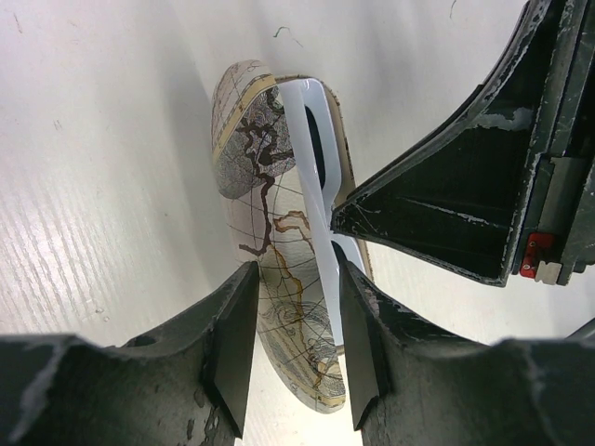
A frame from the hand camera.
tool tip to the map-patterned case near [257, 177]: 4 cm
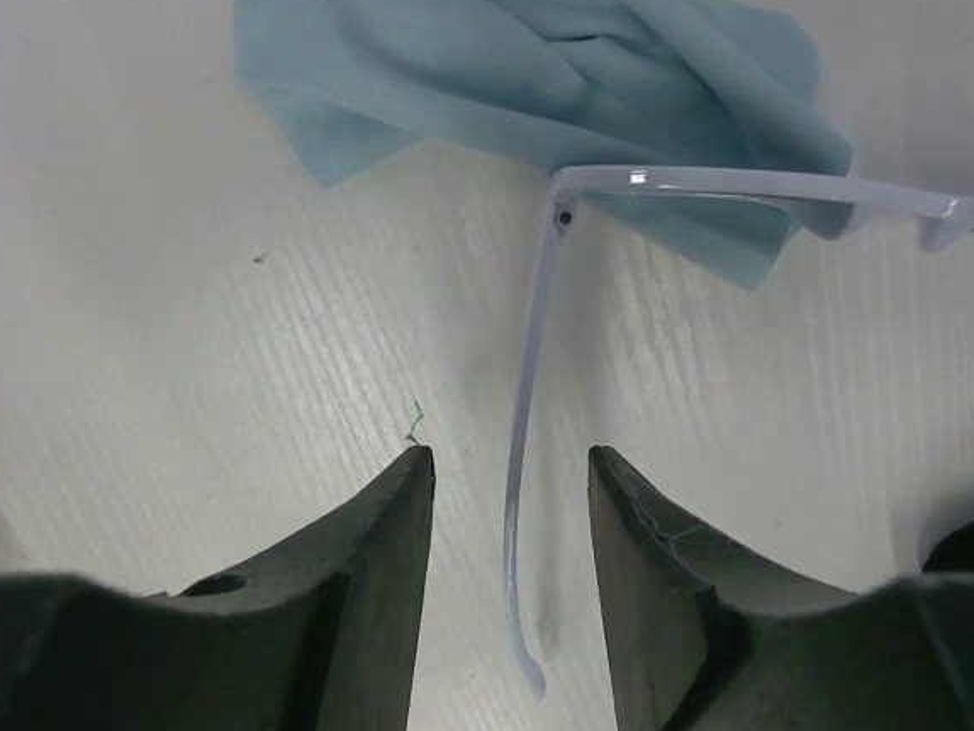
tool tip to the light-blue cloth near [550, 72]: 8 cm
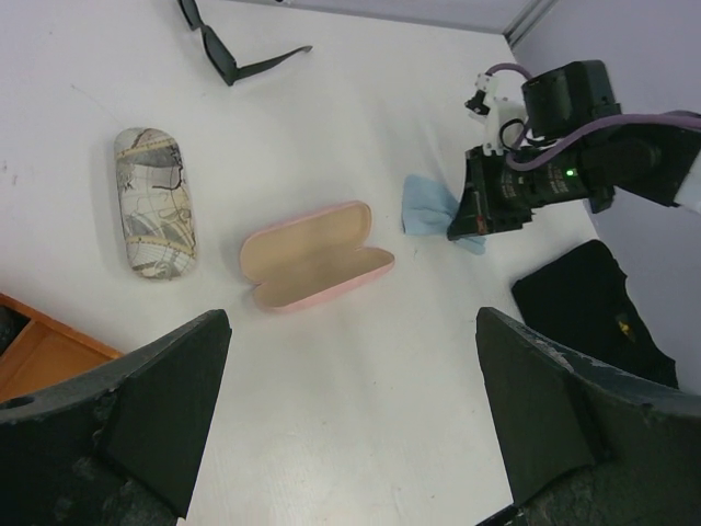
tool tip to the patterned case near [154, 196]: 32 cm
